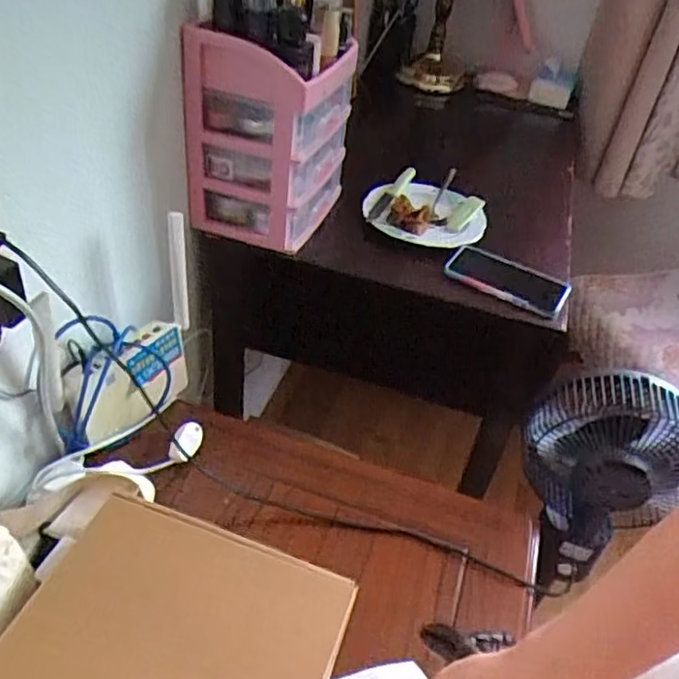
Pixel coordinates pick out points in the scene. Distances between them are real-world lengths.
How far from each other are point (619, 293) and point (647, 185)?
0.297m

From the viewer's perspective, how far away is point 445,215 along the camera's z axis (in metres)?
1.007

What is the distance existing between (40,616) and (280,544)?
0.259m

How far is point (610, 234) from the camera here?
1.606 m

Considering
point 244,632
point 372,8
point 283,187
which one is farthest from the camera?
point 372,8

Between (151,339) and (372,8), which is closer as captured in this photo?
(151,339)

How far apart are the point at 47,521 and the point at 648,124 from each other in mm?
1553

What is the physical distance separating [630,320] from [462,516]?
916 mm

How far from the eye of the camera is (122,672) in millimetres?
515

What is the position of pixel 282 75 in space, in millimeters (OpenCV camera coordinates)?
(-65, -304, 725)

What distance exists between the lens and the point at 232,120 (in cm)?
79.4

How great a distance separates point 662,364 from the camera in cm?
137.6

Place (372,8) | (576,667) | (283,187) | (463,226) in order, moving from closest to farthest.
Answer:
(576,667) → (283,187) → (463,226) → (372,8)

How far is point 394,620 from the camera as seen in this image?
0.674 m

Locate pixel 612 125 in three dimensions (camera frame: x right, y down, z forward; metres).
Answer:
(0.692, -0.542, 1.590)

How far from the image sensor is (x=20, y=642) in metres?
0.516

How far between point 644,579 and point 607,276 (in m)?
1.359

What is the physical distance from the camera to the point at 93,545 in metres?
0.583

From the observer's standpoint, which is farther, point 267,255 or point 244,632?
point 267,255

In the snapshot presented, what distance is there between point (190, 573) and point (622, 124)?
1.528m

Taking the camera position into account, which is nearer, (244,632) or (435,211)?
(244,632)

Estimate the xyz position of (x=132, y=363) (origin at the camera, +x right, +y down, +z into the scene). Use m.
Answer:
(-0.242, 0.028, 0.735)

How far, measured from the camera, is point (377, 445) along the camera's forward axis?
1604 millimetres
